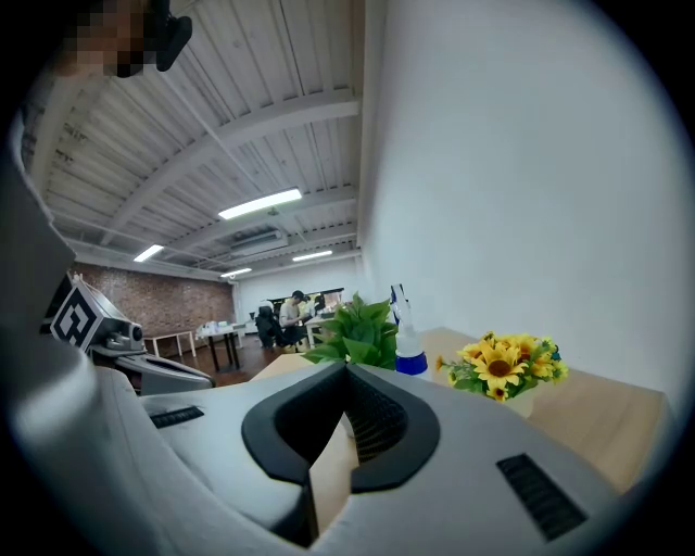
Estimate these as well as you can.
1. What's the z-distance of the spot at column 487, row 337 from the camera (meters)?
~0.247 m
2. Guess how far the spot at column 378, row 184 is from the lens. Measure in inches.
~71.2 in
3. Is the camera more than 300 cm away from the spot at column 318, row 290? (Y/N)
Y
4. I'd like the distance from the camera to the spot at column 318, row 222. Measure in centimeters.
~414.1 cm
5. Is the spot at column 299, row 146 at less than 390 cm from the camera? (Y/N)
Y
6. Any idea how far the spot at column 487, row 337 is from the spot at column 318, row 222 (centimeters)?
~431.0 cm
